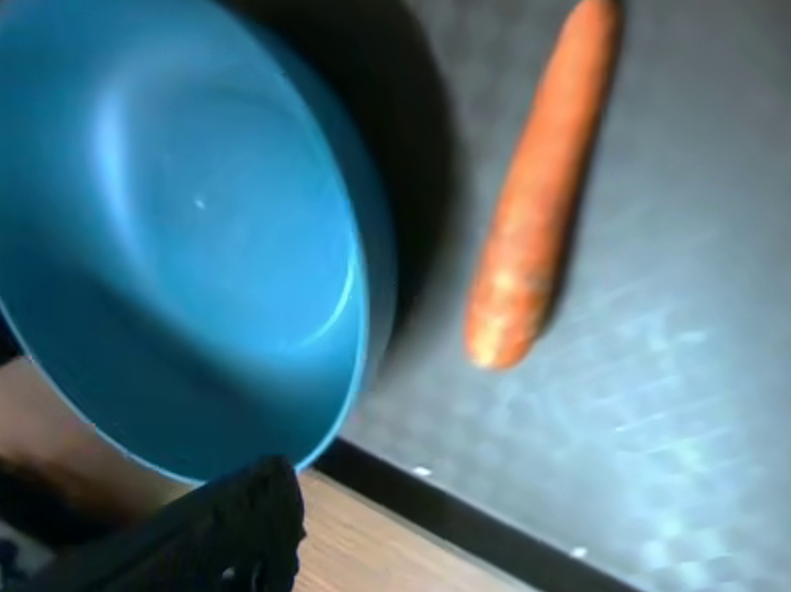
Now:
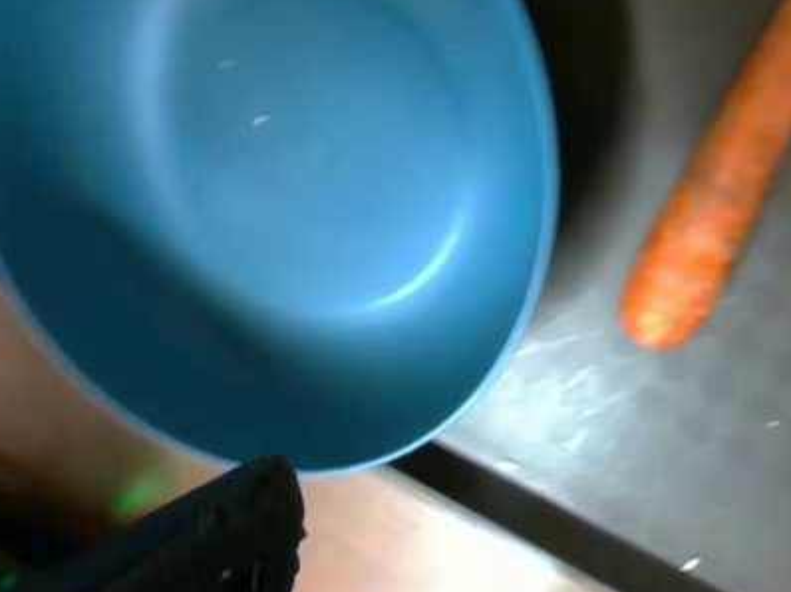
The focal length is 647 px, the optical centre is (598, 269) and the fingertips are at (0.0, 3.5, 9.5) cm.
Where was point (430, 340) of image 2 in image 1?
[338, 369]
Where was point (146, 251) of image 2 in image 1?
[135, 314]
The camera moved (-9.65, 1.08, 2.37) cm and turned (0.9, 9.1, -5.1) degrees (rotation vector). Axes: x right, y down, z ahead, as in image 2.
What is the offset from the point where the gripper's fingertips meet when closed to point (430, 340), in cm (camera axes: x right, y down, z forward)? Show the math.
Same point in image 1: (338, 369)
Lens distortion: small
Without the rotation = (338, 369) rotated by (-0.9, -9.1, 5.1) degrees = (199, 358)
Disparity in x = 199 - 430 = -231 px
Pixels from centre = 199 - 598 = -399 px
Depth = (focal length × move right - pixels from centre × move ahead) / disparity = (647 × (-9.65) - (-399) × 2.37) / (-231) = (-6243.55 - (-945.63)) / (-231) = -5297.92 / (-231) = 22.9 cm
Right of the camera = (x - centre x) × depth / focal length = (430 - 598) × 22.9 / 647 = -5.9 cm
Down from the camera = (y - centre y) × depth / focal length = (340 - 269) × 22.9 / 647 = 2.5 cm
Offset = (right, down, depth) - fingertips = (-5.9, 2.5, 22.9) - (0.0, 3.5, 9.5) = (-5.9, -1.0, 13.4) cm
Would closing now pinch that exact spot? no
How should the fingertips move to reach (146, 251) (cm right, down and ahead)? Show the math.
Same point in image 1: (135, 314)
Lens distortion: small
Without the rotation = (135, 314) rotated by (-0.9, -9.1, 5.1) degrees = (-46, 279)
Disparity in x = -46 - 146 = -192 px
Pixels from centre = -46 - 598 = -644 px
Depth = (focal length × move right - pixels from centre × move ahead) / disparity = (647 × (-9.65) - (-644) × 2.37) / (-192) = (-6243.55 - (-1526.28)) / (-192) = -4717.27 / (-192) = 24.6 cm
Right of the camera ≈ -17.4 cm
Down from the camera ≈ -0.7 cm
Offset = (right, down, depth) - fingertips = (-17.4, -0.7, 24.6) - (0.0, 3.5, 9.5) = (-17.4, -4.2, 15.1) cm
Would closing now pinch that exact spot? no
